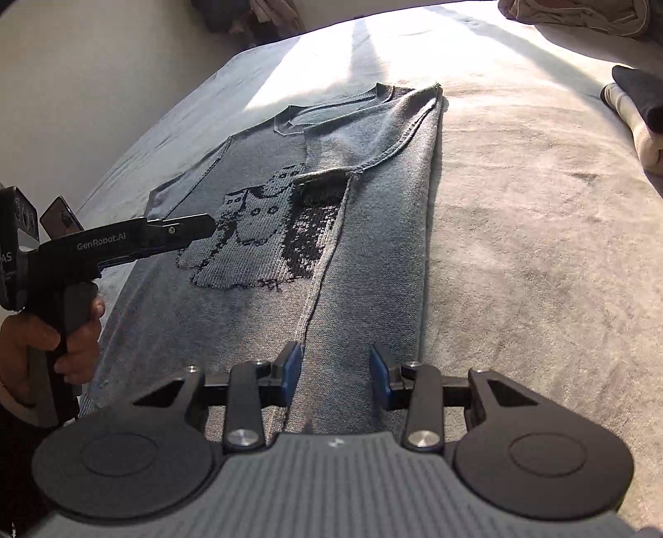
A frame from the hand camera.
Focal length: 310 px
* **depth to pixel (482, 126) (centimetres):** 27.1
* **measured depth of pixel (235, 93) (centimetres):** 78.1
* **pixel (282, 199) camera depth (centimetres):** 30.7
* **pixel (531, 313) camera range (centimetres):** 15.4
* **d(pixel (129, 295), pixel (482, 126)) (centimetres):** 46.2
* **distant one of pixel (129, 295), pixel (453, 452):** pixel (129, 295)
* **pixel (590, 373) distance from viewpoint (centimetres):** 11.8
